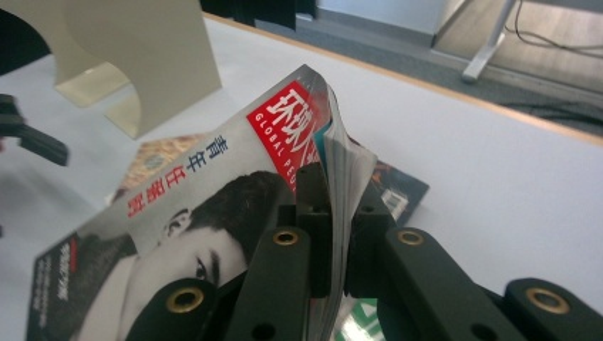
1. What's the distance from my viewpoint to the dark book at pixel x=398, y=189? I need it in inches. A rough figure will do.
11 in.
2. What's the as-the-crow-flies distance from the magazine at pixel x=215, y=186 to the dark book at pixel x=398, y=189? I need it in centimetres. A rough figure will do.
They're about 17 cm apart.
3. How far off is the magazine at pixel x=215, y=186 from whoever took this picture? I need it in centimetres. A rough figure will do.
Somewhere near 17 cm.
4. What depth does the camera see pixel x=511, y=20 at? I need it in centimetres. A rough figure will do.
Approximately 185 cm.
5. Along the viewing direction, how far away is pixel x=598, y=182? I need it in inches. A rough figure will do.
Close to 12 in.
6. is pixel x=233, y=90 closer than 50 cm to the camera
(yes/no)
Yes
